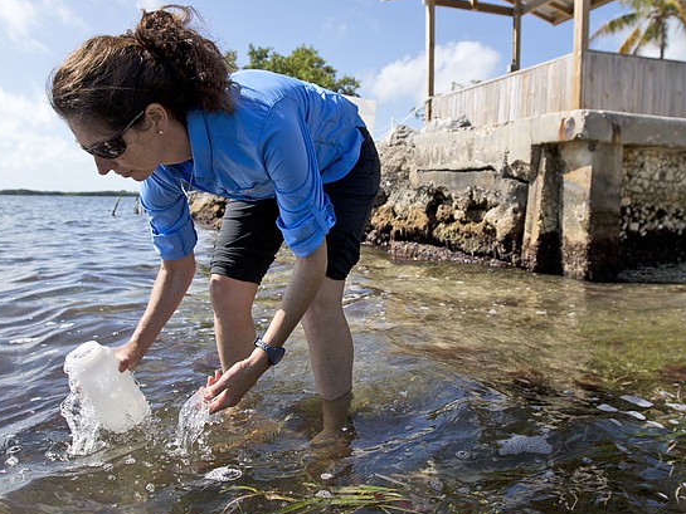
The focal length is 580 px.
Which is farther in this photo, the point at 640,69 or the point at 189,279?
the point at 640,69

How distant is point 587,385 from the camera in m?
2.83

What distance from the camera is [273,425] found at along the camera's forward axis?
238 centimetres

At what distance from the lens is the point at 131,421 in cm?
235

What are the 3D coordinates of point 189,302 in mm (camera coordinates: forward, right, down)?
(5100, -1362, 398)

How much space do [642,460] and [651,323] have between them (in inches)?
95.6

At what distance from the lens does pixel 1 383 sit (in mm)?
2987

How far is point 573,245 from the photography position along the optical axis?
6181 millimetres

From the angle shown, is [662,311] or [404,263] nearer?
[662,311]

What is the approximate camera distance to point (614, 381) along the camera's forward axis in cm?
288

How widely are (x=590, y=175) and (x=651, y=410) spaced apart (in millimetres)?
3970

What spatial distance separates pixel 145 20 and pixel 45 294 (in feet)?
14.3

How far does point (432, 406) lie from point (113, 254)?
24.7 feet

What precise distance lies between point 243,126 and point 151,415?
144 cm

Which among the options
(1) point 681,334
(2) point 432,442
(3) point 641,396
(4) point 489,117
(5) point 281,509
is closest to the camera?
(5) point 281,509

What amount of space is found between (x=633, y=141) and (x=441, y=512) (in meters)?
5.48

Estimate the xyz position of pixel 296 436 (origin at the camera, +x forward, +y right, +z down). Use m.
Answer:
(2.27, -0.18, 0.70)

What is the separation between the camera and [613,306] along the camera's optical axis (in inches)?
187

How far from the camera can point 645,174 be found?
6.43 m

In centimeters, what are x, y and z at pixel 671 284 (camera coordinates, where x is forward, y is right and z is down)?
(592, 333, 28)

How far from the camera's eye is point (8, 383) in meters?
2.99

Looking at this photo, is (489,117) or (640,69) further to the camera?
(489,117)

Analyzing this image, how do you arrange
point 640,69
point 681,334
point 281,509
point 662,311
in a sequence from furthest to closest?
point 640,69 > point 662,311 > point 681,334 > point 281,509
